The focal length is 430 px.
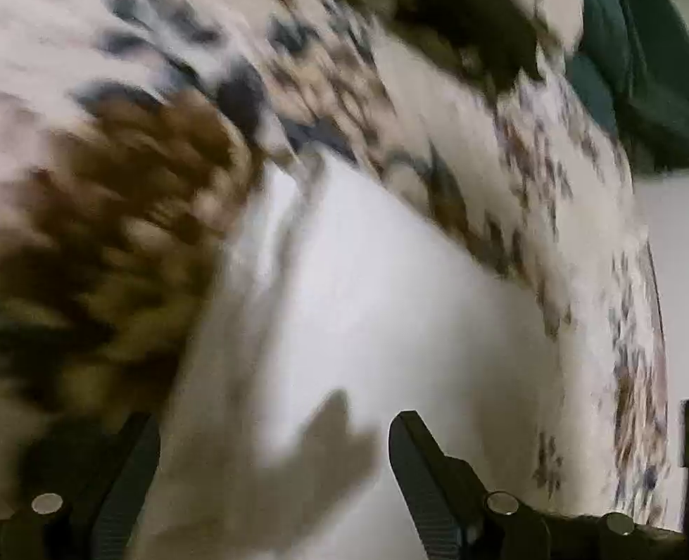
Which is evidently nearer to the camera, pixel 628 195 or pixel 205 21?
pixel 205 21

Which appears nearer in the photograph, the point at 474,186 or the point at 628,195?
the point at 474,186

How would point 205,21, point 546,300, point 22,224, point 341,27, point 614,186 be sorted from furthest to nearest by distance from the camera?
point 614,186, point 546,300, point 341,27, point 205,21, point 22,224

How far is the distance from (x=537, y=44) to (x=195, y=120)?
28.3cm

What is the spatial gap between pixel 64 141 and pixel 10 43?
59 mm

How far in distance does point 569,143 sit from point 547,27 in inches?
10.81

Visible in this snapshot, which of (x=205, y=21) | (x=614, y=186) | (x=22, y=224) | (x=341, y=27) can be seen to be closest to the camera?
(x=22, y=224)

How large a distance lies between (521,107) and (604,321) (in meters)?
0.259

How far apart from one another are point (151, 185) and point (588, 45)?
79.6 centimetres

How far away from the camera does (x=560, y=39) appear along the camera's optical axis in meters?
0.281

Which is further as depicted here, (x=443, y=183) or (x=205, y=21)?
(x=443, y=183)

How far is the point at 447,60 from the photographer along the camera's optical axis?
0.331 meters

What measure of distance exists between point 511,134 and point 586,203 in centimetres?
19.1

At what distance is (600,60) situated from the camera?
0.614 metres

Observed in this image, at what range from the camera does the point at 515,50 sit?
0.298 m

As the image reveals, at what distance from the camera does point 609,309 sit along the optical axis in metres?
0.460

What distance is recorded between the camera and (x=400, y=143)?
25.6cm

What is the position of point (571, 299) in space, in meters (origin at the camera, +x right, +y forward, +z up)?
(0.224, 0.380, -0.017)

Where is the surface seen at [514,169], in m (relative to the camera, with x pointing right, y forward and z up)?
(0.157, 0.362, 0.100)

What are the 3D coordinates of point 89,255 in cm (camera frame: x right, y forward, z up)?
(-8.7, 12.9, 0.9)

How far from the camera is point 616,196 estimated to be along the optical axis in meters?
0.623

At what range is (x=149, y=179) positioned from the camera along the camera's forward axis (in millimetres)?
150

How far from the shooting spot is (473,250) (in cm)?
27.9
